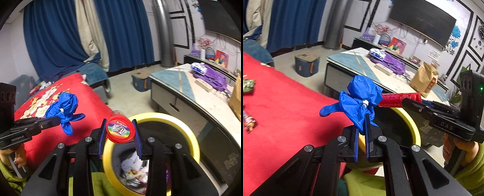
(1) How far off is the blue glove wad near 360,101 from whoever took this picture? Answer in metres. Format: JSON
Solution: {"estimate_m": 0.119}
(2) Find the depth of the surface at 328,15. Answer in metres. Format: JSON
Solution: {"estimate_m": 1.703}
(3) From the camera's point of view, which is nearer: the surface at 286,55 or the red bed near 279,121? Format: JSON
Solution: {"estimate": "red bed near 279,121"}
